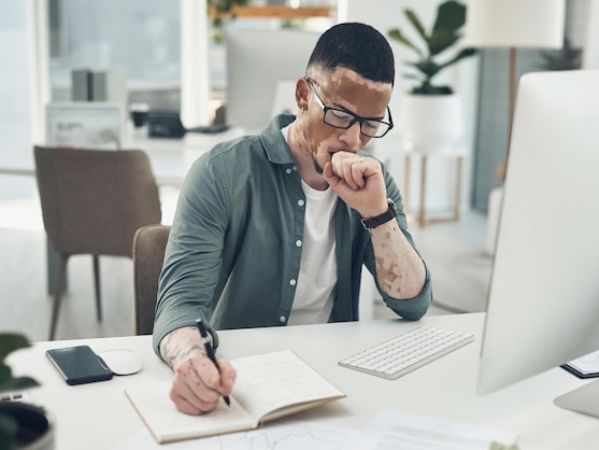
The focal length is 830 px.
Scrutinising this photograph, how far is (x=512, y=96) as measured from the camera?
460 cm

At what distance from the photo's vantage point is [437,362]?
4.72 feet

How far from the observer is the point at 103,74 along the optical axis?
3.81m

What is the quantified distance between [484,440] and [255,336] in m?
0.51

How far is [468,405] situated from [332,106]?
606mm

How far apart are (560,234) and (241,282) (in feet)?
2.54

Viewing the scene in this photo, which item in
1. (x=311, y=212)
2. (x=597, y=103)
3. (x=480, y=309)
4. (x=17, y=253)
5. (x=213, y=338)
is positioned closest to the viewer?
(x=597, y=103)

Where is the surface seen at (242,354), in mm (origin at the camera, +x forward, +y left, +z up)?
(1427, 98, -222)

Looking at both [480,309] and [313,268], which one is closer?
[313,268]

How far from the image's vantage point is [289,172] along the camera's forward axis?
5.57 ft

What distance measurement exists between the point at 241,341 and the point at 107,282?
299cm

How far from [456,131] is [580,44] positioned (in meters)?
0.92

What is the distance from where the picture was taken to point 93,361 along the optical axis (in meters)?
1.36

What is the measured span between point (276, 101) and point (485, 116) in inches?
110

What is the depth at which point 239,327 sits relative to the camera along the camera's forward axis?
1.74 metres

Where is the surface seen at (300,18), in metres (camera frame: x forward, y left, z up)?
(7.05, -0.01, 1.75)

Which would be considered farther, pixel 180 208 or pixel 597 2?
pixel 597 2

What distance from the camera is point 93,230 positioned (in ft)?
9.82

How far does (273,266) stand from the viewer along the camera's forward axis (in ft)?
5.58

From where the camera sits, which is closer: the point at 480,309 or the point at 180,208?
the point at 180,208

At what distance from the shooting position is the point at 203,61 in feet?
22.7

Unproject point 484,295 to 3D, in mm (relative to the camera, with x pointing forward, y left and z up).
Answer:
(4212, -939, -358)

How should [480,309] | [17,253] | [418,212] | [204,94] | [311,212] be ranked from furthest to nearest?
[204,94] → [418,212] → [17,253] → [480,309] → [311,212]
